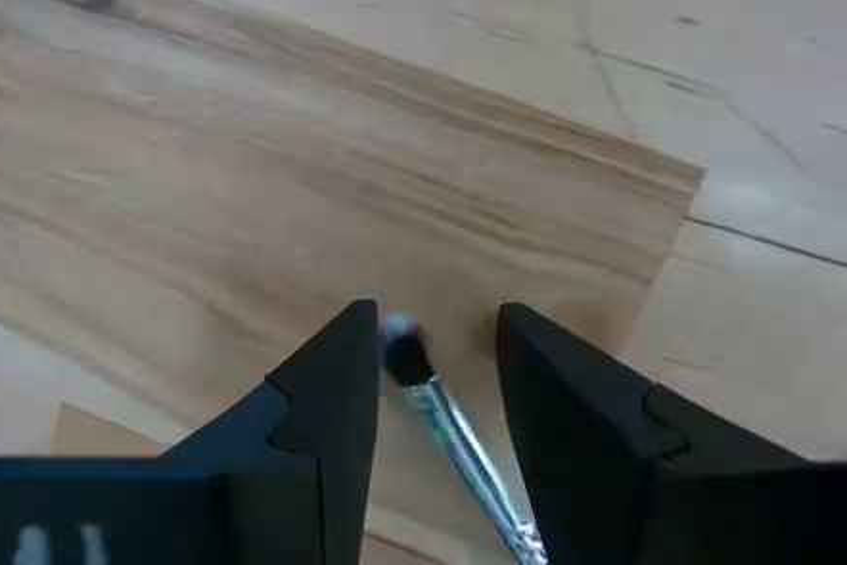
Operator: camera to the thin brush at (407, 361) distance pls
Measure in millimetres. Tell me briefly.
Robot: Looks like 117 mm.
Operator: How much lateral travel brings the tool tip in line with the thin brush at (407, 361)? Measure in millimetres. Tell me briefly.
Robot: That's 7 mm left.
